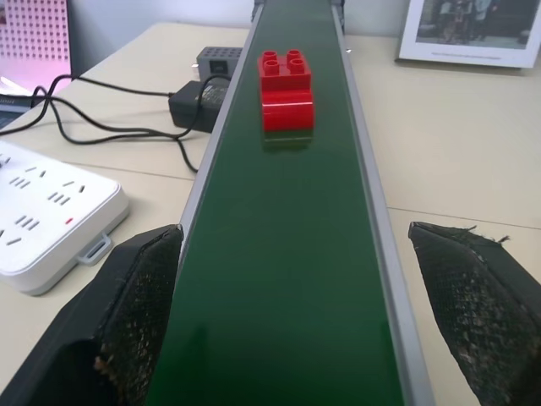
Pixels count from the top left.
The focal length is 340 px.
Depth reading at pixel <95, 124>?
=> ~35.9 cm
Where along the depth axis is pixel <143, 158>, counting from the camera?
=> ~33.3 cm
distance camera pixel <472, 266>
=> ~7.1 cm
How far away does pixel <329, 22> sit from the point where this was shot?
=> ~40.1 cm
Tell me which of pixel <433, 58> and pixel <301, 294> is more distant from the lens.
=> Pixel <433, 58>
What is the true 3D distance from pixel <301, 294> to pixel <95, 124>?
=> ~32.9 cm
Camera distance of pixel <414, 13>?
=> ~44.5 cm
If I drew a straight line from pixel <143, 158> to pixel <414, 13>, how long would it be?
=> ~40.2 cm
